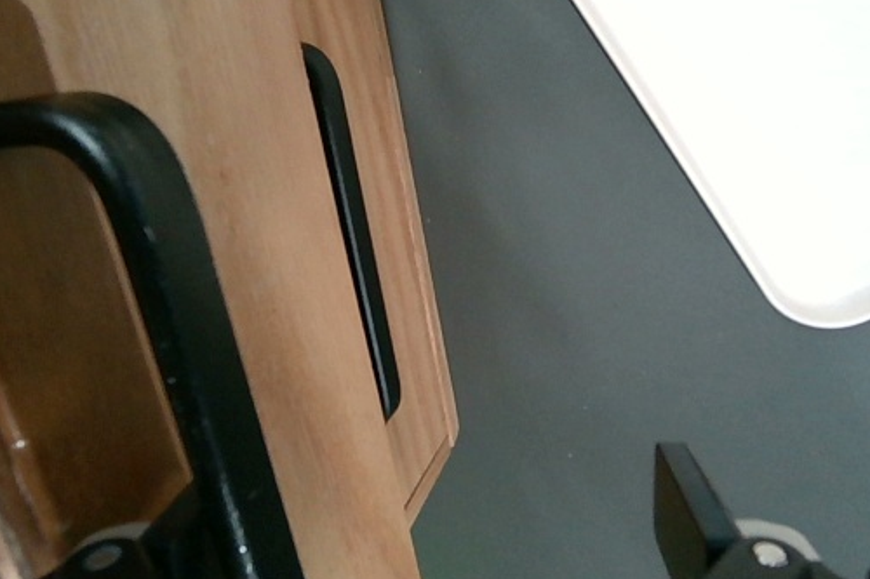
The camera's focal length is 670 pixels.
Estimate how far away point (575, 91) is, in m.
0.354
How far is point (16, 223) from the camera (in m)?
0.123
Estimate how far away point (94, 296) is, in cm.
13.6
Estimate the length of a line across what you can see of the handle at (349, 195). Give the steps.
Physical size ≈ 15.4 cm
Edge pixels: (317, 50), (396, 408)
Size in pixels = √((396 − 317)² + (408 − 50)²) = 367 px
